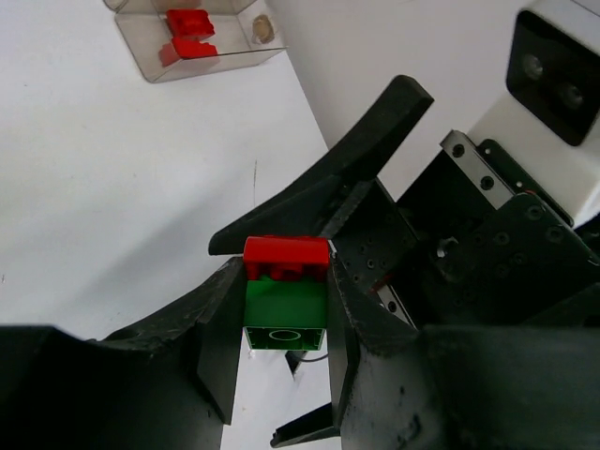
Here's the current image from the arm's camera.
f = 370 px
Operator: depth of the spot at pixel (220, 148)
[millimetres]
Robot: 478mm
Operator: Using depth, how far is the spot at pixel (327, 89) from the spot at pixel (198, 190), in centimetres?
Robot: 38.5cm
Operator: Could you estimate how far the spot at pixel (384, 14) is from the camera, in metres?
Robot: 0.592m
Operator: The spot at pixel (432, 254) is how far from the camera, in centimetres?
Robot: 17.6cm
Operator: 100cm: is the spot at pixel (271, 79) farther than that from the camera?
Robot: no
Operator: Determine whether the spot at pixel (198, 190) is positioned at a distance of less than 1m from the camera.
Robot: yes
